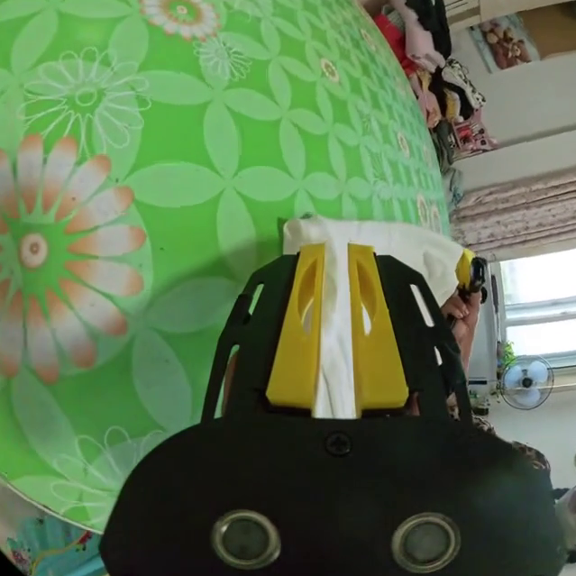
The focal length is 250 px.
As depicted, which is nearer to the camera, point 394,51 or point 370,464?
point 370,464

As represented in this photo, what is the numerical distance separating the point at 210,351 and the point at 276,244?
0.316 feet

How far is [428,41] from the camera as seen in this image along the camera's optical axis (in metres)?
0.63

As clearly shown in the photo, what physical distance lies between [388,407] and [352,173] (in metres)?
0.30

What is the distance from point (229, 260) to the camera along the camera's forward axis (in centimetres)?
17.5

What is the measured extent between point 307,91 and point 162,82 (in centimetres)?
18.1

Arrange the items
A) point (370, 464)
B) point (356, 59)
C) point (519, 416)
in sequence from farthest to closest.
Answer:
point (519, 416), point (356, 59), point (370, 464)

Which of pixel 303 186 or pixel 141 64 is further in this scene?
pixel 303 186

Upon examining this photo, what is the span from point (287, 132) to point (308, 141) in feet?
0.10

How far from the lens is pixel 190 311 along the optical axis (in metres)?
0.15

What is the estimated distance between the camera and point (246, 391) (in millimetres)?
70

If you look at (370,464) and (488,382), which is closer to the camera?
(370,464)

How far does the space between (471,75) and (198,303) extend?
2426mm

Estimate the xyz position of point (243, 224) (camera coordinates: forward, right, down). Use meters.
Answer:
(0.184, -0.034, -0.047)

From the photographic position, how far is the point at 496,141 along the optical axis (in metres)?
1.32

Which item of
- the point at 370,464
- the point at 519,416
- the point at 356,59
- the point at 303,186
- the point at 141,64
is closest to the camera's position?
the point at 370,464

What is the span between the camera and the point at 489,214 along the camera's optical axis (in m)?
1.43

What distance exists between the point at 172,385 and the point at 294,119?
256 millimetres

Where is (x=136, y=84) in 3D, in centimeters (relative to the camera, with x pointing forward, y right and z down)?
(12.0, -11.1, -13.0)

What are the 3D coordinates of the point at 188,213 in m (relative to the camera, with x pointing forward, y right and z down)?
(0.155, -0.066, -0.046)

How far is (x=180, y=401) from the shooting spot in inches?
5.76

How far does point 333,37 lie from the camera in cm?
29.3

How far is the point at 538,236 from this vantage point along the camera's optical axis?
1285 mm
